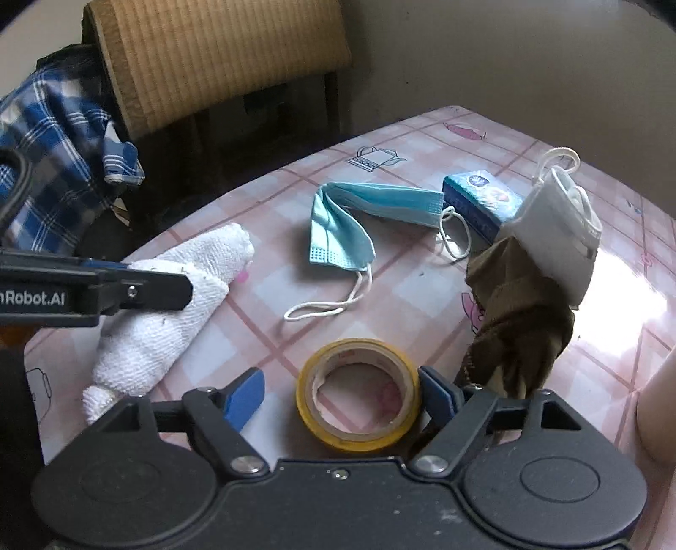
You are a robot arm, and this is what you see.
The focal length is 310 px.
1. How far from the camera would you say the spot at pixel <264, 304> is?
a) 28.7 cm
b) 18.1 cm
b)
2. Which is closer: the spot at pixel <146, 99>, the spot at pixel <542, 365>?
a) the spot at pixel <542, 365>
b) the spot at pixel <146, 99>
a)
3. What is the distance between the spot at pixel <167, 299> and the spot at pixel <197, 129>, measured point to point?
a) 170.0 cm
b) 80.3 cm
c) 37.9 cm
b)
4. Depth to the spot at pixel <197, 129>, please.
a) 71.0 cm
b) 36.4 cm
a)
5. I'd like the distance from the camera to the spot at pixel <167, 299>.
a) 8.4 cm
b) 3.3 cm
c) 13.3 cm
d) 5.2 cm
c)
